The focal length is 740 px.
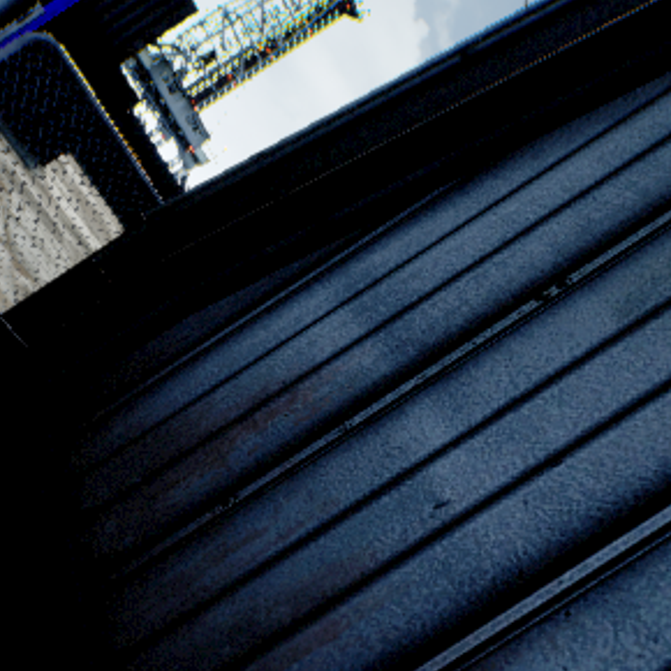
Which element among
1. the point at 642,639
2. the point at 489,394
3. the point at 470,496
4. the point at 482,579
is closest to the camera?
the point at 642,639

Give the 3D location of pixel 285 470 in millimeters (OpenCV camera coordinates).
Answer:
(-224, 639, 3361)

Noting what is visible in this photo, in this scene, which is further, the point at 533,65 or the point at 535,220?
the point at 533,65

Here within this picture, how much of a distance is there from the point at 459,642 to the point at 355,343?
1.80m

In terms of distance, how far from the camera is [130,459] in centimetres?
392

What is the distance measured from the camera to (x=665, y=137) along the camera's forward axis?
4.03 metres

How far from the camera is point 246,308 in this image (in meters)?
4.53

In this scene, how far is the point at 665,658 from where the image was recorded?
207 cm

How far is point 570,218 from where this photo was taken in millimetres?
3867

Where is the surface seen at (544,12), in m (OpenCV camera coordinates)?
(1.23, -1.80, 4.80)

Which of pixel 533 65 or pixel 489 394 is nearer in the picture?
pixel 489 394

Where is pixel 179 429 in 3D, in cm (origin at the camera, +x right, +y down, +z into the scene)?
(-82, 52, 394)

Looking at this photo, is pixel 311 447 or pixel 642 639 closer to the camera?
pixel 642 639

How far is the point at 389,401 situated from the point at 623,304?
1089 millimetres

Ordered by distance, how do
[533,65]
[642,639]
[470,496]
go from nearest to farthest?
[642,639] → [470,496] → [533,65]

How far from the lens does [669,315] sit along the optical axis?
3.11 m

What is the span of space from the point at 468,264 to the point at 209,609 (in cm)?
215

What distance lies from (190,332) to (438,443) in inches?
80.4

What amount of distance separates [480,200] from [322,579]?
7.92 feet

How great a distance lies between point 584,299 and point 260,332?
1.78 m

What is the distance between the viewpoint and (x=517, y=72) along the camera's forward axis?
495 cm

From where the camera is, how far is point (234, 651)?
2.72 metres

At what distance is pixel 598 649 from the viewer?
2.17m
